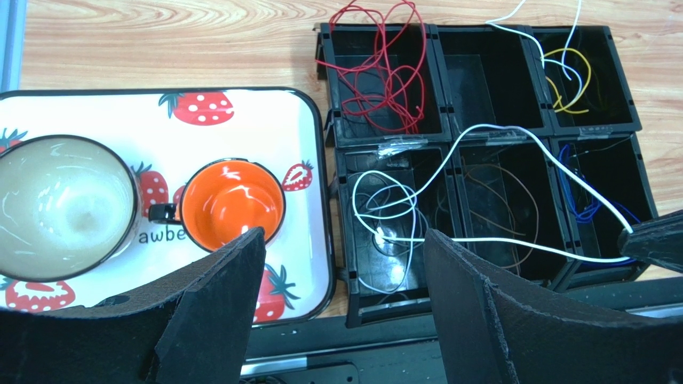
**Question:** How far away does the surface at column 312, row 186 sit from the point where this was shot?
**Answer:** 40.2 centimetres

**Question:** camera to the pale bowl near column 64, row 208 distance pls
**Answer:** 34.1 centimetres

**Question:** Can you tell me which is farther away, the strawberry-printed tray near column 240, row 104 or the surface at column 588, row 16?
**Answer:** the surface at column 588, row 16

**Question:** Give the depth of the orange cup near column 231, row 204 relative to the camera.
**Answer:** 37.3 centimetres

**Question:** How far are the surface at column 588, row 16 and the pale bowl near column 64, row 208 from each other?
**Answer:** 74.1 centimetres

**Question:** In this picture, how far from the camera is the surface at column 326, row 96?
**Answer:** 43.2 centimetres

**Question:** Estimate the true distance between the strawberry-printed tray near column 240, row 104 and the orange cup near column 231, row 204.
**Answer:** 12.1 centimetres

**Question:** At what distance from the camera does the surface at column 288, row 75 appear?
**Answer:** 43.0 centimetres

